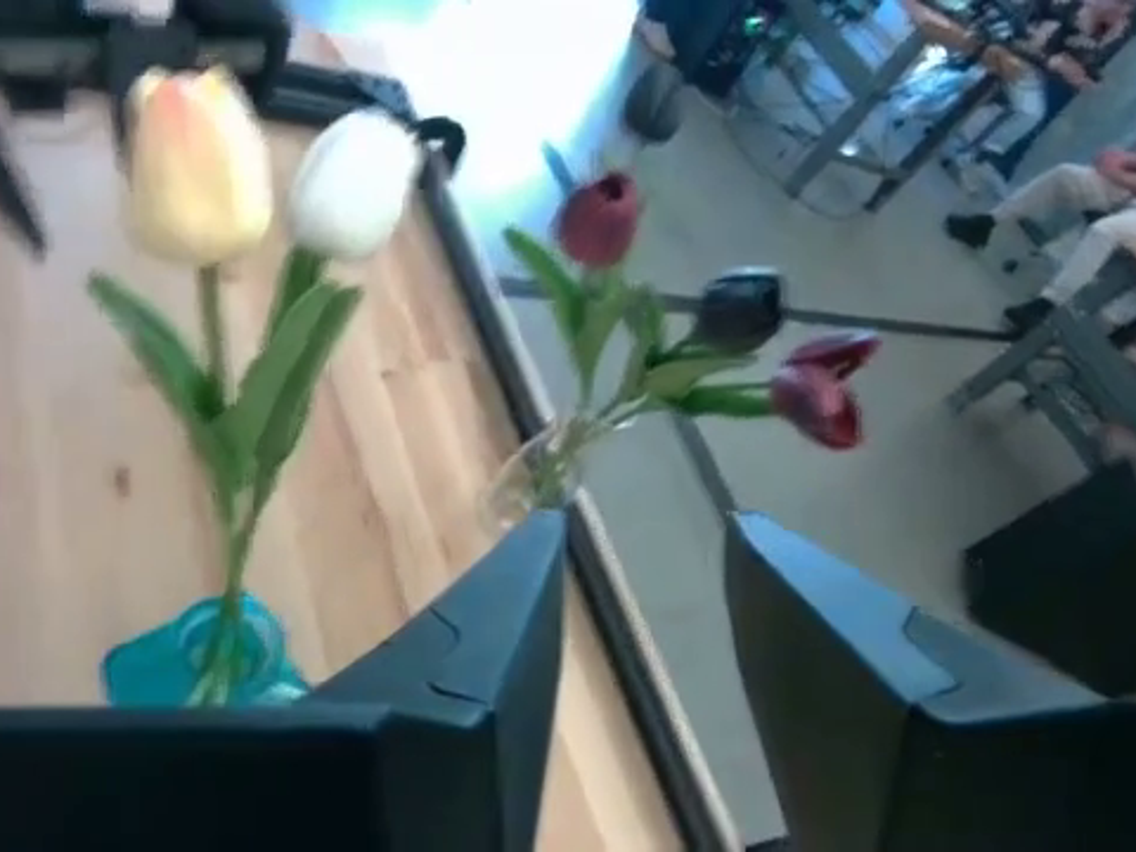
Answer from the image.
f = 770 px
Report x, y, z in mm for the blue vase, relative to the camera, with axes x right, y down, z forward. -185, 104, 322
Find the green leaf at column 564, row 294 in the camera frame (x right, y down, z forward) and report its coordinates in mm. -12, -60, 369
